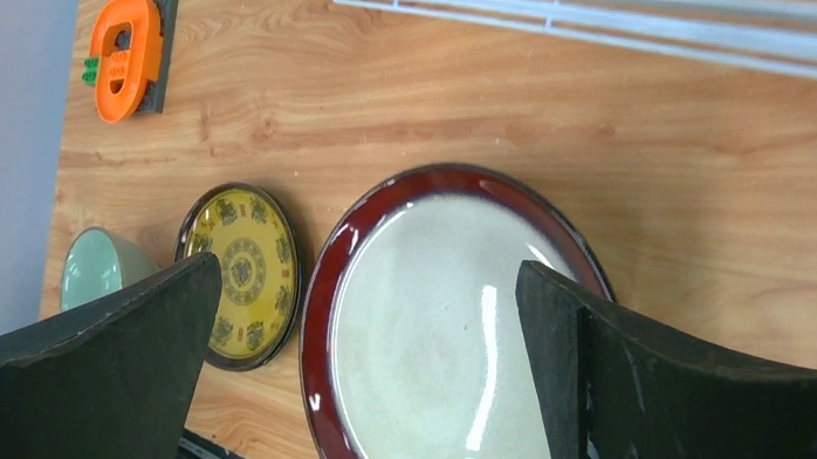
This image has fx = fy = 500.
Sideways, where's the small black yellow-patterned plate near (237, 225) compared to the fingertips?
=> Left 12.1 cm.
Along the gripper's forward direction, how far do the fingertips have left to the maroon-rimmed plate near (417, 377)?
=> Around 2.3 cm.
Along the gripper's forward direction, how far do the fingertips have left to the dish rack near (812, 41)?
=> Around 11.6 cm.
What's the distance to the small black yellow-patterned plate near (237, 225) from the camera position?
=> Around 42.6 cm.
I need to center on the dish rack. Shift left or right?
=> Right.
Measure the sideways offset of the maroon-rimmed plate near (417, 377) from the jaws.
=> Right 2.3 cm.
